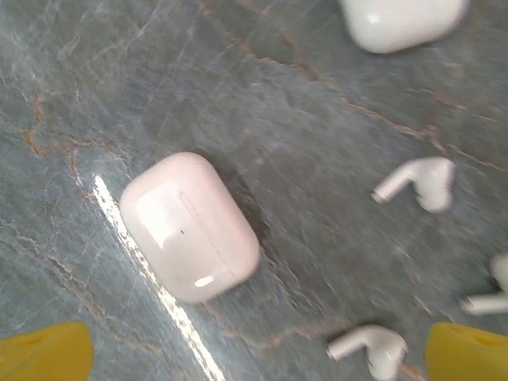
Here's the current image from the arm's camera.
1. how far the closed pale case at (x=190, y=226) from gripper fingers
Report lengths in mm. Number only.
61
